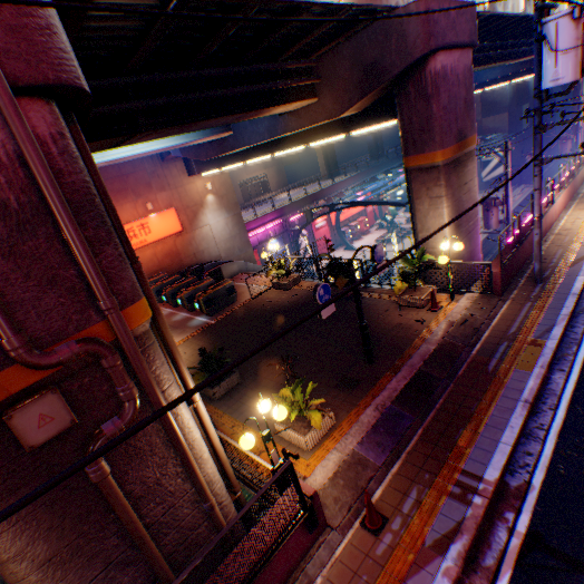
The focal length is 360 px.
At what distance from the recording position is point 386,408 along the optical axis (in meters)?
8.76

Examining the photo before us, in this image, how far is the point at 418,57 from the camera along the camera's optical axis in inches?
422

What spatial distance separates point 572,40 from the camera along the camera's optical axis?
8.95m

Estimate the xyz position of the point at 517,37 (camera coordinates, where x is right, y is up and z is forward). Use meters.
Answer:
(16.10, 18.18, 26.13)

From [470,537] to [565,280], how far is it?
10.1 meters

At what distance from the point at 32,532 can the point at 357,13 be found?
1407 cm

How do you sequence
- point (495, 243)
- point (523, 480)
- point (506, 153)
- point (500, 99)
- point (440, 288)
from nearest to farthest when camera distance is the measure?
point (523, 480), point (440, 288), point (506, 153), point (495, 243), point (500, 99)

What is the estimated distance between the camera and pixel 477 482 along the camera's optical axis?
6778mm

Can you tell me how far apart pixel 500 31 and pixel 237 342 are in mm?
23485

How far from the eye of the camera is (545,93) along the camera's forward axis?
1025 centimetres

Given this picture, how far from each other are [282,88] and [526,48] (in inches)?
1126

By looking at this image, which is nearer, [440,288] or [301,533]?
[301,533]

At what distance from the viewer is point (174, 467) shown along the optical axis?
5.96 m

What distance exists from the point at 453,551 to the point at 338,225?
36499mm

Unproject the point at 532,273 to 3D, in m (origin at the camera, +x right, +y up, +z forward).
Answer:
(8.87, 0.67, 13.41)

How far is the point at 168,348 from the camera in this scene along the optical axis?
20.3ft

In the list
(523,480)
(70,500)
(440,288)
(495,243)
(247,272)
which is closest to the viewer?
(70,500)

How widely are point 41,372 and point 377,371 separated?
8.14 meters

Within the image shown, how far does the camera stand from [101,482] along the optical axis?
4.82m

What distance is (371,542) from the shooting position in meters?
6.25

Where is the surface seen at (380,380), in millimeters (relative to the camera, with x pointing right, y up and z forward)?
(2417, -2439, 9808)

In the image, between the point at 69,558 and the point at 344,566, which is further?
the point at 344,566

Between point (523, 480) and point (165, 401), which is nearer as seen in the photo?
point (165, 401)
